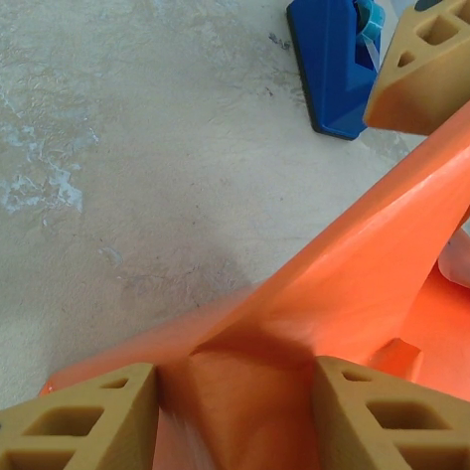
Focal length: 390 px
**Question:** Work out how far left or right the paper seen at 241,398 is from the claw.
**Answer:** right: 0.002 meters

